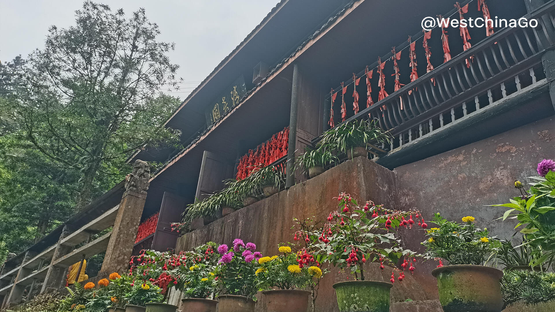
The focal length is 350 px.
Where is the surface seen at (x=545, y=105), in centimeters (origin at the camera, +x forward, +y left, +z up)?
(386, -293, 55)

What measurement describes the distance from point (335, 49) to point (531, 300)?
4.93 metres

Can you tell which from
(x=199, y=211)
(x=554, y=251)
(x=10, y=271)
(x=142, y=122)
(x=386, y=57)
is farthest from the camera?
(x=142, y=122)

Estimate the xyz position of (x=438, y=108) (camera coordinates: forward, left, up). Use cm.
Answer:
(482, -219, 65)

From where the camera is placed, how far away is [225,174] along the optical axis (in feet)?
32.5

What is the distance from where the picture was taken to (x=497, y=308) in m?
2.28

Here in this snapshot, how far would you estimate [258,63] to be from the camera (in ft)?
32.9

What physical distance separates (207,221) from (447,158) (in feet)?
17.2

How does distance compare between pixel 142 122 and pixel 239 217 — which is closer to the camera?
pixel 239 217

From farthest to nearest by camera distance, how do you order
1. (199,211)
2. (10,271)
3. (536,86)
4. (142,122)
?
(142,122), (10,271), (199,211), (536,86)

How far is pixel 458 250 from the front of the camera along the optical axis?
2572 millimetres

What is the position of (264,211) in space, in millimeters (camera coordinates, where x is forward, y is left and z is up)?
(6117, 233, -953)

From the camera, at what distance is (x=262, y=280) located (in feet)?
11.9

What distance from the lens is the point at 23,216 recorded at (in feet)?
51.7

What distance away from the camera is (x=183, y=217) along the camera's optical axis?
11422 millimetres

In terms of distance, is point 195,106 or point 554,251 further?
point 195,106

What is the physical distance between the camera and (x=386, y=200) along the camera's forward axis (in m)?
4.72

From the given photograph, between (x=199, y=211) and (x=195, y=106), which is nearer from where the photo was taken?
(x=199, y=211)

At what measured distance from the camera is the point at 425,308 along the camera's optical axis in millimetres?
3002

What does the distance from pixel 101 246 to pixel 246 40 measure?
18.9 feet

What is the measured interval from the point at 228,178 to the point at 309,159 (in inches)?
194

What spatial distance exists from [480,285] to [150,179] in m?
10.1

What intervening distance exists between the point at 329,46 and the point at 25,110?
11.7 metres
